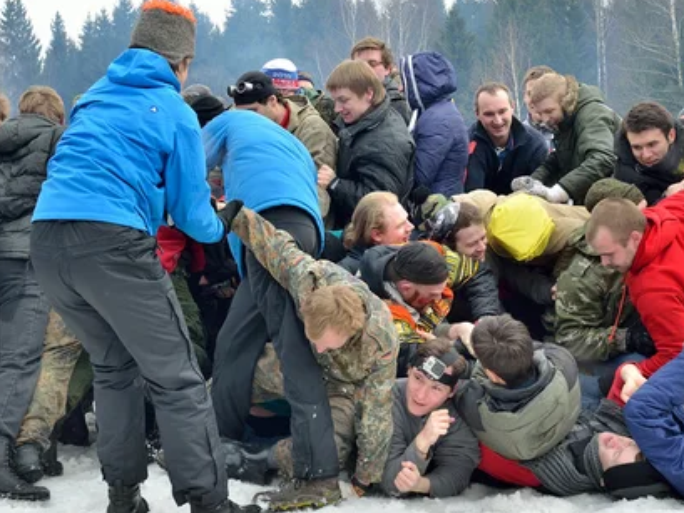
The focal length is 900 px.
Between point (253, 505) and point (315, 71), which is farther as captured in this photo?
point (315, 71)

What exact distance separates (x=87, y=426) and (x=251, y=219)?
205 centimetres

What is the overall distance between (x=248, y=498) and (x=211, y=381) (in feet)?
2.78

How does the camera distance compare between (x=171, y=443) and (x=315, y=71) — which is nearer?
(x=171, y=443)

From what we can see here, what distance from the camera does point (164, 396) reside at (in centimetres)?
361

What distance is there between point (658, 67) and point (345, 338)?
29.2 meters

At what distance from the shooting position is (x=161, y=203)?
12.3ft

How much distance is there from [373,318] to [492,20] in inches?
1541

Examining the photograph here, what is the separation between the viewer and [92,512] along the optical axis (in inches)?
160

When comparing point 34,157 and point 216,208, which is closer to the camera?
point 216,208

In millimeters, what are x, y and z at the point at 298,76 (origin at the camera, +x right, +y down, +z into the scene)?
(-333, -1384, 6842)

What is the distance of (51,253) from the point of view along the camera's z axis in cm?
357

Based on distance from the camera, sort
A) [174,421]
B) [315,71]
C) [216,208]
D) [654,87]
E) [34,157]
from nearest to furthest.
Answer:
[174,421]
[216,208]
[34,157]
[654,87]
[315,71]

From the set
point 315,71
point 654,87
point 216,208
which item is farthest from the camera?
point 315,71

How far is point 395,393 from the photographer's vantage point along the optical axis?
4379mm

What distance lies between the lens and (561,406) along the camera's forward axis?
4.07 meters

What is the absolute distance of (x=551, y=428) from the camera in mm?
4075

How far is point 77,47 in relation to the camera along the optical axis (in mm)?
54085

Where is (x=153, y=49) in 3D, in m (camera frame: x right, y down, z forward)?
(-0.81, -0.89, 3.84)

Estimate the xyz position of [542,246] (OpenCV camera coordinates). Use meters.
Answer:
(1.16, -0.06, 5.20)

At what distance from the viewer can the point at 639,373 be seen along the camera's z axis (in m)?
4.29

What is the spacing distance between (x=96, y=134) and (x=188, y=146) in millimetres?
377

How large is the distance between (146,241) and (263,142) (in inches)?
42.5
